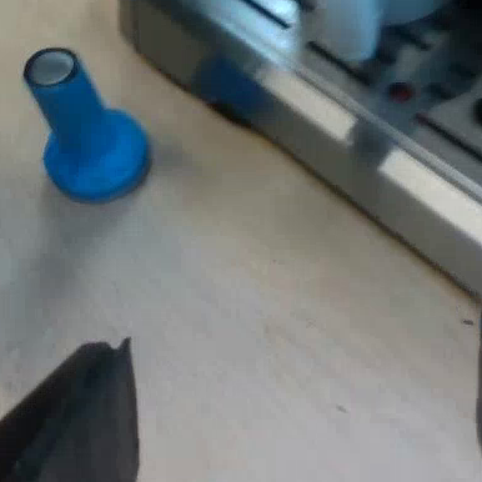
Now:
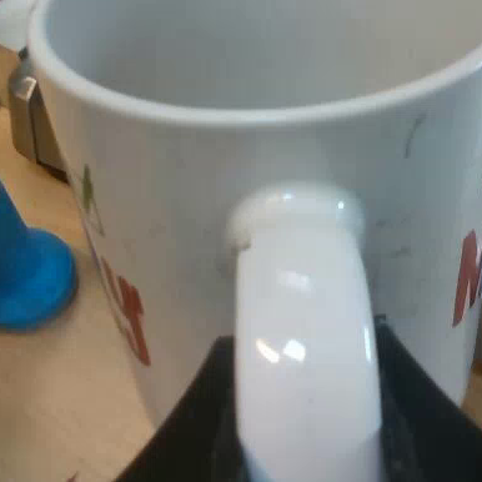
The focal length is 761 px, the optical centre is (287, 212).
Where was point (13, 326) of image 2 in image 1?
[82, 196]
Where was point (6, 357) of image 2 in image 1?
[72, 222]
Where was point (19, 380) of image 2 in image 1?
[78, 244]
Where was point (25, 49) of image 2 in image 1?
out of view
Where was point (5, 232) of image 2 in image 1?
[81, 110]
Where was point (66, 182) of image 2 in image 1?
[162, 72]
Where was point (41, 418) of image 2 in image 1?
[88, 282]
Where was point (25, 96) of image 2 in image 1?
out of view
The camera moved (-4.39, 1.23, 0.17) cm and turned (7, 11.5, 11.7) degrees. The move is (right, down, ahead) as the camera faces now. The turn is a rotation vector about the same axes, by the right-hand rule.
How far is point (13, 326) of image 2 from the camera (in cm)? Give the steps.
In image 1: (82, 196)
Lens distortion: small
With the camera's turn undone = (82, 196) rotated by (-7, -11.5, -11.7) degrees = (-84, 354)
Shift in x = -84 - 13 = -97 px
Pixels from centre = -84 - 287 = -371 px
Depth = (focal length · move right - pixels from centre · move ahead) / shift = (761 · (-4.39) - (-371) · 0.17) / (-97) = (-3340.79 - (-63.07)) / (-97) = -3277.72 / (-97) = 33.8 cm
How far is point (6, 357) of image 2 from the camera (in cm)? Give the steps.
In image 1: (72, 222)
Lens distortion: small
With the camera's turn undone = (72, 222) rotated by (-7, -11.5, -11.7) degrees = (-91, 384)
Shift in x = -91 - 6 = -97 px
Pixels from centre = -91 - 287 = -378 px
Depth = (focal length · move right - pixels from centre · move ahead) / shift = (761 · (-4.39) - (-378) · 0.17) / (-97) = (-3340.79 - (-64.26)) / (-97) = -3276.53 / (-97) = 33.8 cm
